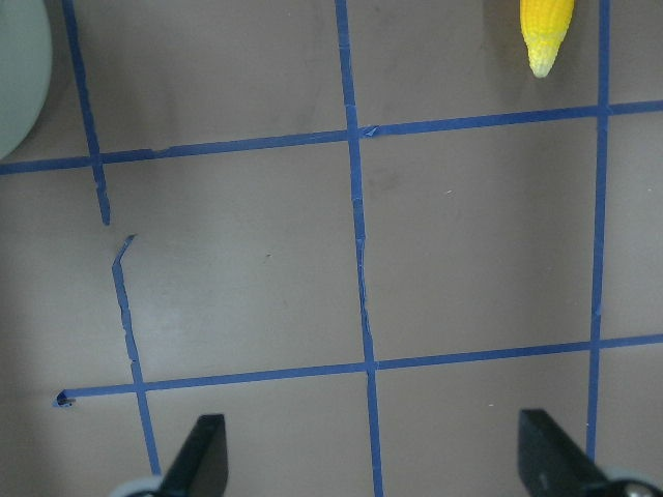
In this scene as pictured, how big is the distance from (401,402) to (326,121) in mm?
304

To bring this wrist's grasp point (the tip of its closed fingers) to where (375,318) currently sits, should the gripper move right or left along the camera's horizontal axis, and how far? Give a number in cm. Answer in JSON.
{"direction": "right", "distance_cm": 3.2}

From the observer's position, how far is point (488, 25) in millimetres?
435

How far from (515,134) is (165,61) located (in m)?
0.33

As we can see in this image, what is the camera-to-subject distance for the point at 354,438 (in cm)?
52.9

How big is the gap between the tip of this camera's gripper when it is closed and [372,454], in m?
0.41

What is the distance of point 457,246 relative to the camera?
1.582 feet

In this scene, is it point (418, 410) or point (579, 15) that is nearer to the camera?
point (579, 15)

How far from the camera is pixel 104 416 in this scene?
517 millimetres

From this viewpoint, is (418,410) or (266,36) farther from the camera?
(418,410)

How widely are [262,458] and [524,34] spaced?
0.50 metres

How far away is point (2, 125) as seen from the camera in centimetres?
41.9

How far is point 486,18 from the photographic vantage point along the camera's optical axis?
43.4cm

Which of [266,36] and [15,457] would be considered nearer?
[266,36]

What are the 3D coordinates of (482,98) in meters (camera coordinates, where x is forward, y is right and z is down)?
(0.450, 0.140, -0.142)

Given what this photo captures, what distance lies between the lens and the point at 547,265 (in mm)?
488

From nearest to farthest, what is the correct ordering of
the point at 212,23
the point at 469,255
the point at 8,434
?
the point at 212,23 < the point at 469,255 < the point at 8,434

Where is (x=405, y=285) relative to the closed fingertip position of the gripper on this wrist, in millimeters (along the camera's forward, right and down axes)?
(330, 62, -22)

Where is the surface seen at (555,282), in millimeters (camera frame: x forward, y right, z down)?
(492, 228, 33)

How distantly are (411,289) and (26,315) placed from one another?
39.5 centimetres

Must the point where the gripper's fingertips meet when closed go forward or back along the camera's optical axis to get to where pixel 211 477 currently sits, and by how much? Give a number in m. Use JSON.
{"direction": "back", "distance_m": 0.031}

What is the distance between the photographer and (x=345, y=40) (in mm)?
437

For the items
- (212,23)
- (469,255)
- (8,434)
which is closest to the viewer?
(212,23)

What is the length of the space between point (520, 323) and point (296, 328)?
0.765 feet

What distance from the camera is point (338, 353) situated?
50.6cm

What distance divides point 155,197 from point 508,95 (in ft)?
1.14

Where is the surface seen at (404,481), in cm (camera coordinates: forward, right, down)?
(54.3, 8.1, 26.2)
